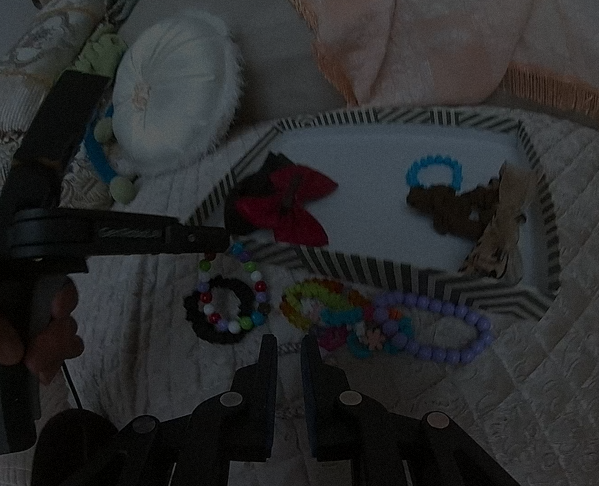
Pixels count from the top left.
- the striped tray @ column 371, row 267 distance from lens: 176 mm.
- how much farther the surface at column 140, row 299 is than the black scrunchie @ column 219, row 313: 65 mm.
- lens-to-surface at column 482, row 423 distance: 106 mm.
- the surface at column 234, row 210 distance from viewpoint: 261 mm.
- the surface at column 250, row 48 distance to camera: 468 mm.
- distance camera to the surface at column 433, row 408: 124 mm.
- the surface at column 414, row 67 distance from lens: 352 mm.
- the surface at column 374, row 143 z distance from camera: 327 mm.
